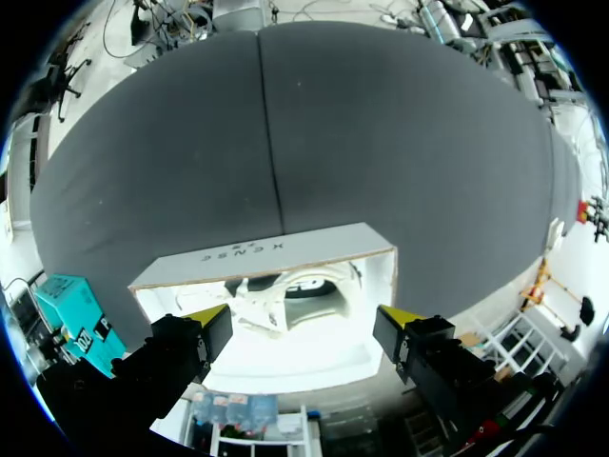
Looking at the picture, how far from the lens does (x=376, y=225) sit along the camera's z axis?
1.023ft

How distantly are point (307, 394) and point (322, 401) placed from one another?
321 millimetres

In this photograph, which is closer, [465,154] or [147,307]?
[147,307]

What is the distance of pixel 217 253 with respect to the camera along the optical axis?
0.905 feet

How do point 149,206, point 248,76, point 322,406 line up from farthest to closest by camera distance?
point 322,406 → point 149,206 → point 248,76

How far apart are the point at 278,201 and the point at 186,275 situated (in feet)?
0.543

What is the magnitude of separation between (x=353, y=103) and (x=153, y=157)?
32.6 cm

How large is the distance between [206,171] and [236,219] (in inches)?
3.43

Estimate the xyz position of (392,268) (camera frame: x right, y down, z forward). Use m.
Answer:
(0.105, 0.042, 0.224)

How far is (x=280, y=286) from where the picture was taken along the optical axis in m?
0.225

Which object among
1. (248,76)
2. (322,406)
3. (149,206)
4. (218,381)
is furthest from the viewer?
(322,406)

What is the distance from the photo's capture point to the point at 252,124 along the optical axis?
24.7 centimetres

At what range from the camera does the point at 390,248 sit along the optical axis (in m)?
0.217

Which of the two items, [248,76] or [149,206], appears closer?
[248,76]

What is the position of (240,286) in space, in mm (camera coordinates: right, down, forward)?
(-85, 68, 246)

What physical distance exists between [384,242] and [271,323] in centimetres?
16.9

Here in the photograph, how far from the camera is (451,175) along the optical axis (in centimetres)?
29.4

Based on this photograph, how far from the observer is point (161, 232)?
0.931 feet

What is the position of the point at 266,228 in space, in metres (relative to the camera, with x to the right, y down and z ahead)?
(-0.058, -0.007, 0.299)

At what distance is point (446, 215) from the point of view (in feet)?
1.047

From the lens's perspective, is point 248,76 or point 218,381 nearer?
point 248,76

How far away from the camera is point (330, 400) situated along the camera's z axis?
73.81 inches

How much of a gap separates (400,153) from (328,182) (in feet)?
0.421
